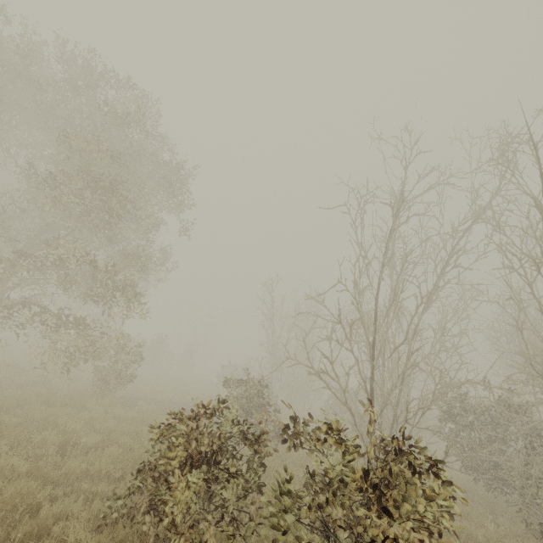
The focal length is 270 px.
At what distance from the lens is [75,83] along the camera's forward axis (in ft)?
38.3

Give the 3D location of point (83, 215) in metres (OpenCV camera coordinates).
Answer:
(-6.73, -2.02, 9.73)

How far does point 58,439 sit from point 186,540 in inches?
210

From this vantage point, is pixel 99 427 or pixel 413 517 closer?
pixel 413 517

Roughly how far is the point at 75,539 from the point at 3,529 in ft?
3.25

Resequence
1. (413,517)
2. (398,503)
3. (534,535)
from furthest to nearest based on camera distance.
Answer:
(534,535), (398,503), (413,517)

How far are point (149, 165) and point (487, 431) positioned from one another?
61.7 feet

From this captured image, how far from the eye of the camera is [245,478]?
13.2 feet

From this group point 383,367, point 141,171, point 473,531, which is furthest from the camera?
point 141,171

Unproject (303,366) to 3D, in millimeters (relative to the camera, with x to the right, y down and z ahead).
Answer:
(2794, 8383, 23844)

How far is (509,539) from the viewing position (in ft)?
23.6

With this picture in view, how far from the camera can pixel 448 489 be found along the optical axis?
3.28m

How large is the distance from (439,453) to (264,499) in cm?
2011

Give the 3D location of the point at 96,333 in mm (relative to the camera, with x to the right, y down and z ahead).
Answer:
(-15770, 5613, 24438)

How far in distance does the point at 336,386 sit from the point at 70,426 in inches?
762

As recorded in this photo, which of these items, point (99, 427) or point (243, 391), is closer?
point (99, 427)

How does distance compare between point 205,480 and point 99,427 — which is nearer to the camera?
point 205,480

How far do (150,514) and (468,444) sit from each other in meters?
12.2

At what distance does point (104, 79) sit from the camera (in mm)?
11578

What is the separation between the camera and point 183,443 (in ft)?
12.4

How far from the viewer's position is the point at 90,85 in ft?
37.0

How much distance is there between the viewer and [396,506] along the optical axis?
121 inches

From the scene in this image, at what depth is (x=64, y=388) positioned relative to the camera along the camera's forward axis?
1264 cm
